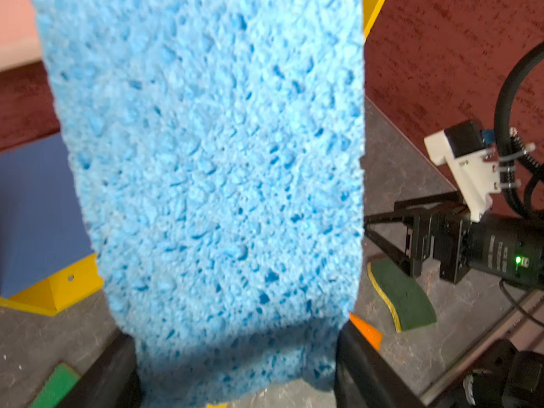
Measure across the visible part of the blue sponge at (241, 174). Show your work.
Real size ≈ 7.1 cm
Edge pixels: (76, 188), (359, 165)
Size in the image = √((359 - 76)² + (188 - 165)²) = 284 px
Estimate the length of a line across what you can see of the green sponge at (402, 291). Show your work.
Real size ≈ 6.8 cm
Edge pixels: (384, 301), (418, 284)
Size in the image = √((418 - 384)² + (301 - 284)²) = 38 px
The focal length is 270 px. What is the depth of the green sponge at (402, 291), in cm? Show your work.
Distance from the camera = focal length · real size / size in the image = 270 · 6.8 / 38 = 48.3 cm
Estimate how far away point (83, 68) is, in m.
0.060
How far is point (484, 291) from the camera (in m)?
0.504
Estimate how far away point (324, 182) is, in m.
0.071
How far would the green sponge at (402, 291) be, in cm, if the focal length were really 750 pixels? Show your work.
Distance from the camera = focal length · real size / size in the image = 750 · 6.8 / 38 = 134.2 cm
